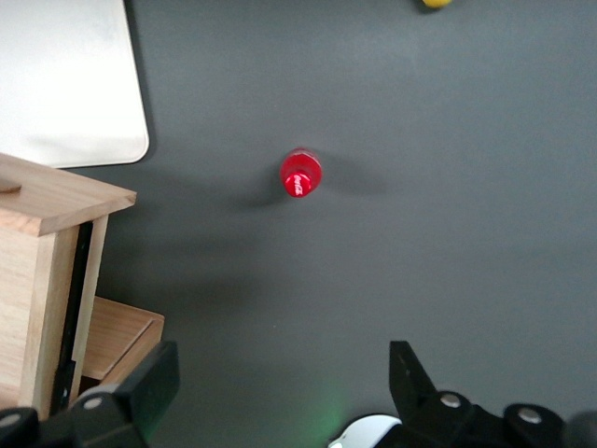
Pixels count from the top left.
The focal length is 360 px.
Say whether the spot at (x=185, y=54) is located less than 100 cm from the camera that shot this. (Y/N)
Y.
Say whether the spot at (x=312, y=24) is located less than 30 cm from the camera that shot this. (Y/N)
N.
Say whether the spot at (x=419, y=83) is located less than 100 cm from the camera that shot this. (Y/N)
Y.
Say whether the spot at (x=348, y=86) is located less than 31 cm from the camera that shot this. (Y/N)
N.
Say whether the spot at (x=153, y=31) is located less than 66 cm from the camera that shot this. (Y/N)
Y.
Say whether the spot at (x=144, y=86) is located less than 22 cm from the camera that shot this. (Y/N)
N.
